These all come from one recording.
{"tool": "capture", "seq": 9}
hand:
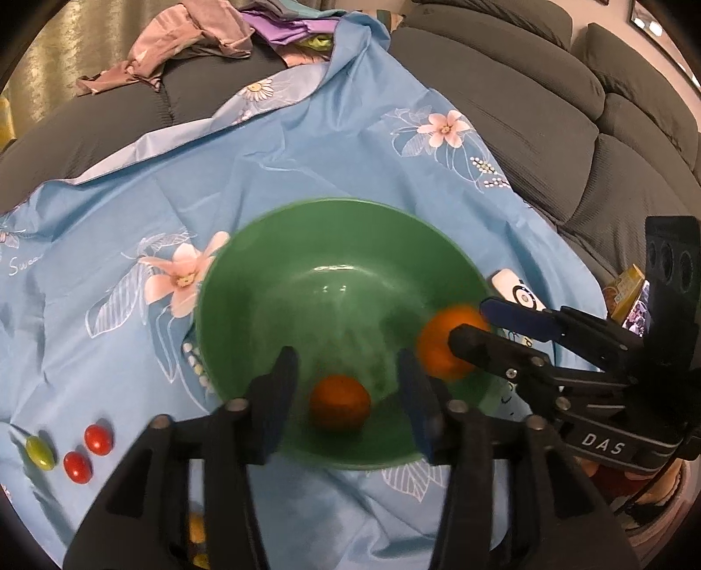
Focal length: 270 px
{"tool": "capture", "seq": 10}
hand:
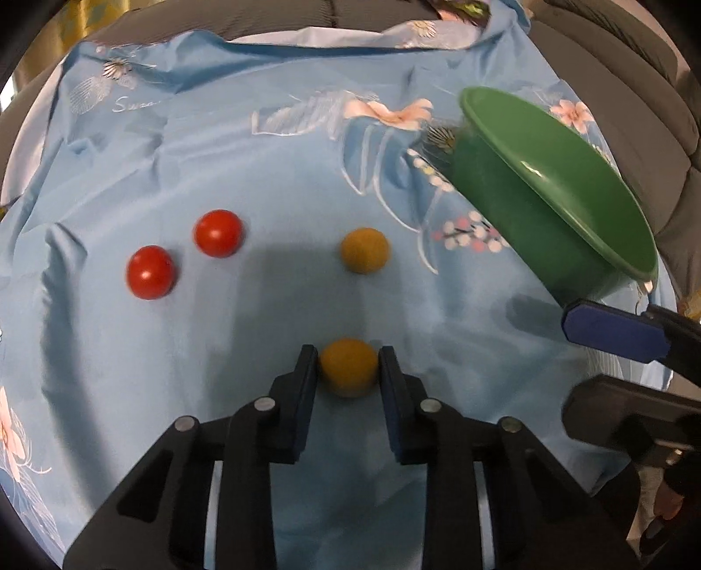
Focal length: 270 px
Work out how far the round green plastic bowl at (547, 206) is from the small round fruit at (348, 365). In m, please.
0.121 metres
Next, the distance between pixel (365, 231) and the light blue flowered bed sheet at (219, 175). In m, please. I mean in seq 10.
0.125 metres
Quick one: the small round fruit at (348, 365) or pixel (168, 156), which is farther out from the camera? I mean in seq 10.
pixel (168, 156)
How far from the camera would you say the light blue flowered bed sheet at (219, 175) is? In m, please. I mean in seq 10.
0.174 metres
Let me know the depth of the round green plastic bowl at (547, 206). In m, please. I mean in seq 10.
0.102 metres
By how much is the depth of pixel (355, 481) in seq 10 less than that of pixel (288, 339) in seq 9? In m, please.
0.120 metres
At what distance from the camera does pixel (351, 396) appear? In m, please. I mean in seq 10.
0.110 metres
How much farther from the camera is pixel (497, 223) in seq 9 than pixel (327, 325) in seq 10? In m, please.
0.237 metres
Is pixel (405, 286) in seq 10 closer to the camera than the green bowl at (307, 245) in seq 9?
yes
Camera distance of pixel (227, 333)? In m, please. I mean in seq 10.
0.128 metres
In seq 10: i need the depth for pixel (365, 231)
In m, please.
0.142 metres
